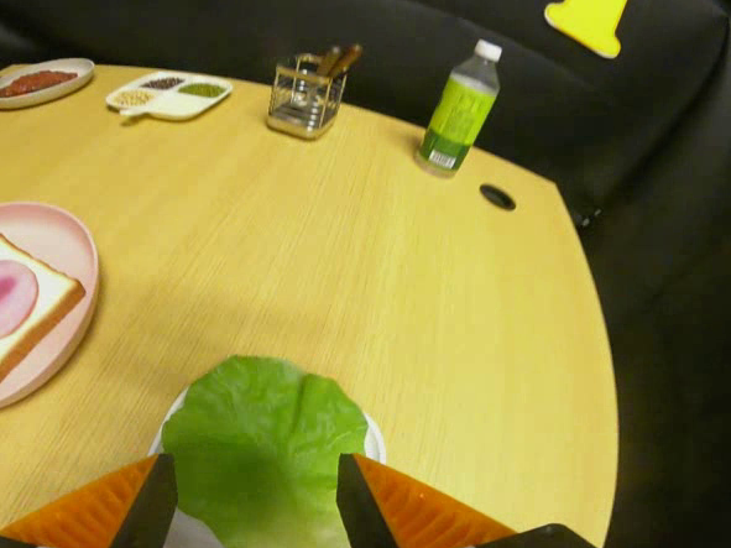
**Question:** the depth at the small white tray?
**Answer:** Its depth is about 149 millimeters.

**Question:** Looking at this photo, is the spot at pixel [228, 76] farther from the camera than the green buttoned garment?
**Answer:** No green buttoned garment in view, so I can't say.

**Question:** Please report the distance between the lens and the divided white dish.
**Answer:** Approximately 479 millimeters.

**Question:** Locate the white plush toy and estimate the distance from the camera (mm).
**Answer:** I'd need a view that shows the white plush toy, and this one doesn't.

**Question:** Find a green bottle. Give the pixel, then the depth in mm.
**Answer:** [458, 114], 459 millimeters

